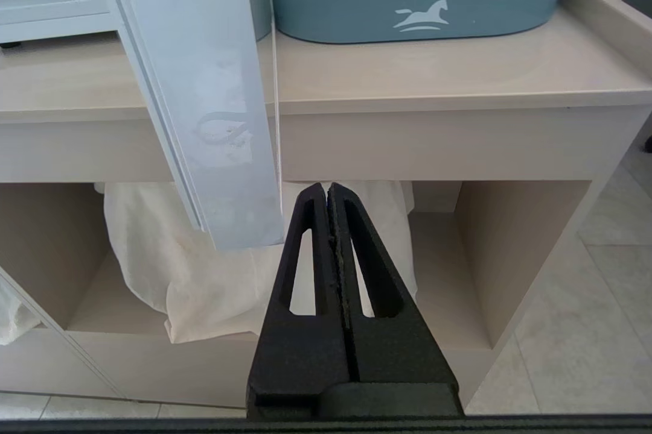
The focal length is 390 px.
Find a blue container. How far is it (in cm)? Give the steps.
Position in the image: (334, 22)
Endpoints: (276, 21), (546, 21)
Size in the image = 546 - 276 = 270 px
Actual size: about 30.0 cm
Depth = focal length * actual size / size in the image = 390 * 30.0 / 270 = 43.3 cm
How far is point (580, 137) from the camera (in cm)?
36.7
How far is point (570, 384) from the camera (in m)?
1.026
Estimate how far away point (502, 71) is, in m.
0.366
